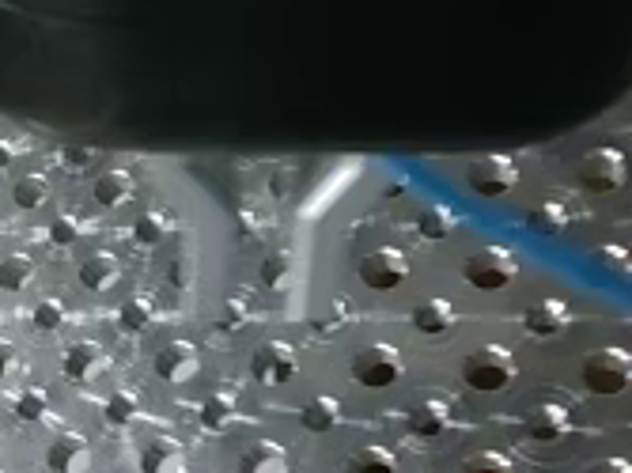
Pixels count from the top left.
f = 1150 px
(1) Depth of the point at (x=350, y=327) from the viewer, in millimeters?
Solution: 229 mm
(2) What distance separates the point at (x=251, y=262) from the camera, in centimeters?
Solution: 23.9 cm
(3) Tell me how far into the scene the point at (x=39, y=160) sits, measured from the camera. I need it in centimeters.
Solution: 26.2 cm
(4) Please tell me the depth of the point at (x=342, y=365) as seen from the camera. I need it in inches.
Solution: 8.9 in
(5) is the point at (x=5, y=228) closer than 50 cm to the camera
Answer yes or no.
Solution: Yes
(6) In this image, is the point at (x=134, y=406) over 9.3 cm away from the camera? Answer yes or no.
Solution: Yes
